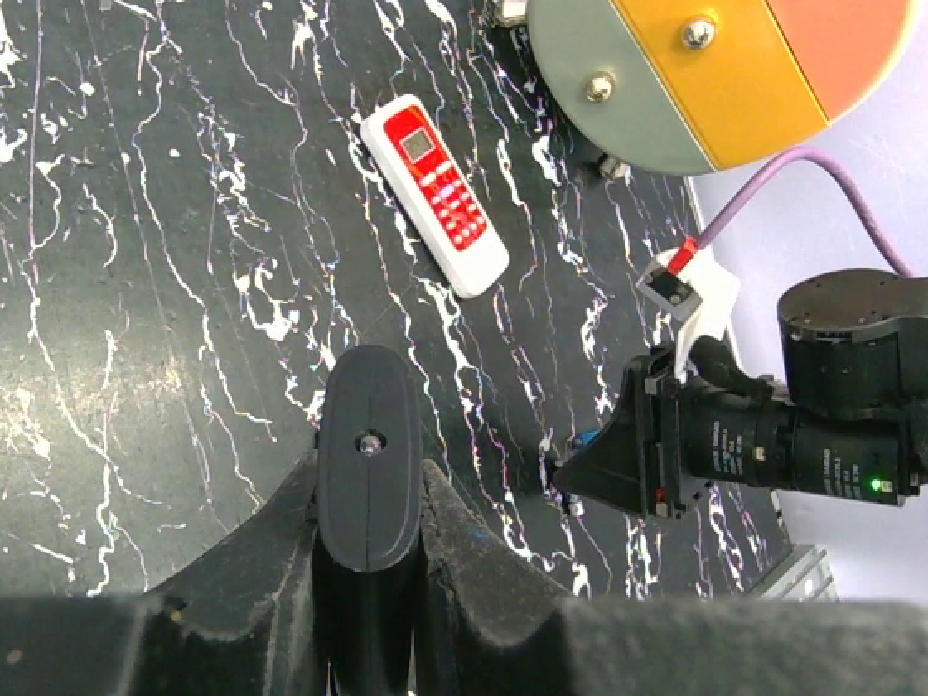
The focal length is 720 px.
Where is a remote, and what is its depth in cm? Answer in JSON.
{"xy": [408, 148], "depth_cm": 45.2}
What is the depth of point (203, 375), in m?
0.354
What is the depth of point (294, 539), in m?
0.097
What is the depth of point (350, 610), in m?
0.096
